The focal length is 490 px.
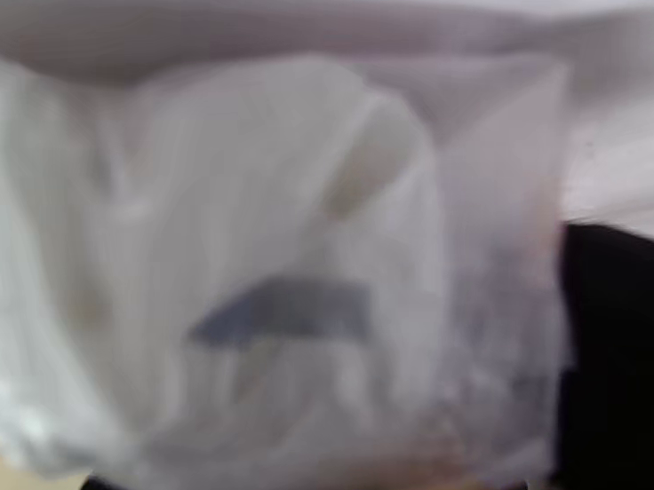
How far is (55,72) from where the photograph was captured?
0.183 ft

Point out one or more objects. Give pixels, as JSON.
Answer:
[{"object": "white plastic-wrapped tissue pack", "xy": [228, 279]}]

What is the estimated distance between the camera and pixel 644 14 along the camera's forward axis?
4.7cm

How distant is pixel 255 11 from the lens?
5.1cm

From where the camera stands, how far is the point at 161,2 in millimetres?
50

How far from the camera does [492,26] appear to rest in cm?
5.1

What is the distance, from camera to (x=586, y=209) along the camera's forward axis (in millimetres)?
108

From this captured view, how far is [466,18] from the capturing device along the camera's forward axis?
50 mm

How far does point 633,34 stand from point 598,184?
4.8cm

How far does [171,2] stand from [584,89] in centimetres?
4.7

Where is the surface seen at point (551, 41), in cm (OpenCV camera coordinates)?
(2.4, -2.2, 5.2)

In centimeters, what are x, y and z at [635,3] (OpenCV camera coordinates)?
(3.0, -2.3, 4.6)

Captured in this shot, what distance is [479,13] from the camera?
0.049 metres
